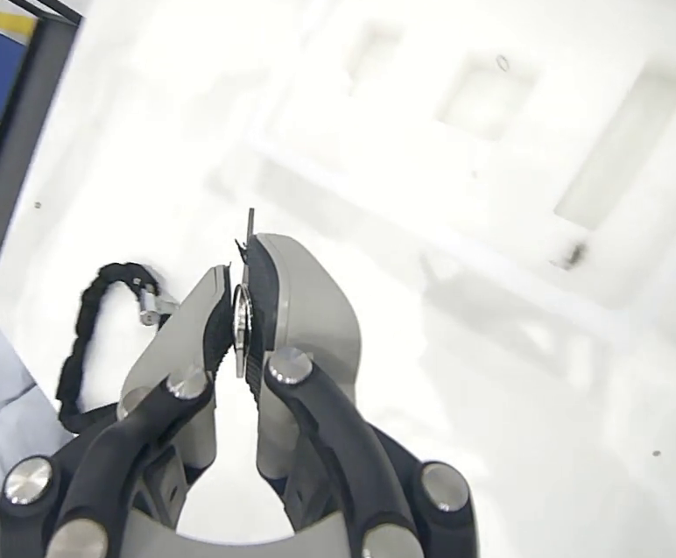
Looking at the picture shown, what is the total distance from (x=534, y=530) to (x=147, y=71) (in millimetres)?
583

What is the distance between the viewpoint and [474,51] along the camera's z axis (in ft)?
0.970

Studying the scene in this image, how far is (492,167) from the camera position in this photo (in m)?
0.284

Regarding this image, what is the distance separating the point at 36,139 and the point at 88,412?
86.3 cm

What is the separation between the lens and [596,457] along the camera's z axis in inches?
10.86

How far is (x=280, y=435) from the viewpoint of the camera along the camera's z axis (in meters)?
0.088

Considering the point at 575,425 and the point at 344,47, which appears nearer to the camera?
the point at 575,425

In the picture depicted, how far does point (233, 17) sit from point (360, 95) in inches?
8.45

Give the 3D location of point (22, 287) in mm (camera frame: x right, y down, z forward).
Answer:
(-481, 14, 557)

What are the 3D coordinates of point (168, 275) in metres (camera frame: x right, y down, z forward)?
(-0.186, -0.005, 0.435)

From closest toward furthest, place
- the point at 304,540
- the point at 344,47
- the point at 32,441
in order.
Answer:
1. the point at 304,540
2. the point at 344,47
3. the point at 32,441

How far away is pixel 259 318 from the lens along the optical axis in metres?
0.106

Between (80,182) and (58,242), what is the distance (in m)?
0.092

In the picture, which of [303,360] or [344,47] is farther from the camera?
[344,47]

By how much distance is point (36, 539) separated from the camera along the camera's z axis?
0.057 meters

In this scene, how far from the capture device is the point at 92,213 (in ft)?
1.640

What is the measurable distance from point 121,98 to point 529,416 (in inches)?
21.88

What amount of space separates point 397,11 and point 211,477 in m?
0.434

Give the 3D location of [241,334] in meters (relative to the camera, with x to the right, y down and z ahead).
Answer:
(-0.026, 0.014, 0.110)

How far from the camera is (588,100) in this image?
26.6 centimetres

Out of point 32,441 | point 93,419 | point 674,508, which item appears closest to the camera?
point 674,508

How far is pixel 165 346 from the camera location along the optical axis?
0.094 meters
